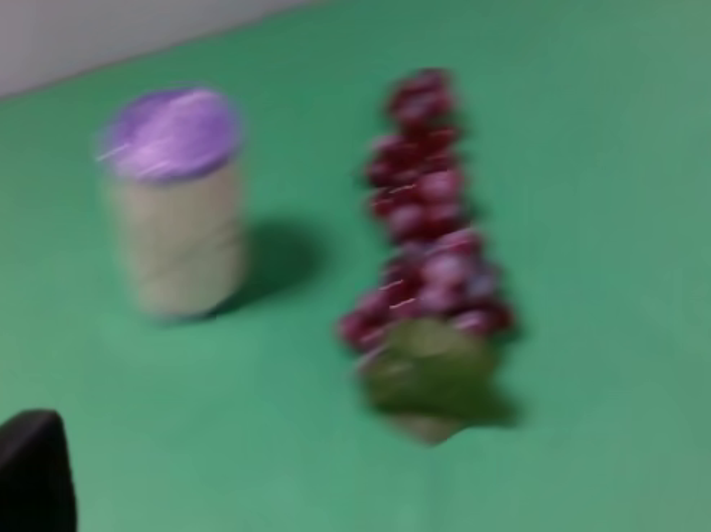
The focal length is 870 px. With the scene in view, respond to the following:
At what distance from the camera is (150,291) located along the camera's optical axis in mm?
427

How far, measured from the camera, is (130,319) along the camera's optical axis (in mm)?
437

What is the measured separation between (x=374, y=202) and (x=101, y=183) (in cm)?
15.5

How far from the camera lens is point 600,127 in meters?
0.552

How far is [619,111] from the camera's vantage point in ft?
1.850

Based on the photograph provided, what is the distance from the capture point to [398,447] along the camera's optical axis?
0.401 metres

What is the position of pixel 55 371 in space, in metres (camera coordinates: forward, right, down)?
(0.417, -0.141, 0.049)

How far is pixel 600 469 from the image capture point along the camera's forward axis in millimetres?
401

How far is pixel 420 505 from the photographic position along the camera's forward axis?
1.261 ft

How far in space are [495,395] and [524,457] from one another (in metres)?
0.032

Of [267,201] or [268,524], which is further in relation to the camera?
[267,201]

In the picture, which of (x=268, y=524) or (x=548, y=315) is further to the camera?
(x=548, y=315)

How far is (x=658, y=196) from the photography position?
515 mm

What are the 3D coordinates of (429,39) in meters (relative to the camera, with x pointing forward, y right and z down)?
(0.611, 0.052, -0.159)

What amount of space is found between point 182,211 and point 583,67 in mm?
331

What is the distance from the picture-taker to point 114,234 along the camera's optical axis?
1.552 feet

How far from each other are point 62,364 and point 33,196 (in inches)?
4.62

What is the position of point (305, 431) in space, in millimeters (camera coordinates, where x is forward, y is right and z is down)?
(403, -23, 76)

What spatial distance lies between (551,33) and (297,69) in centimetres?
18.4

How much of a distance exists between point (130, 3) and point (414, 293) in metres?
0.299
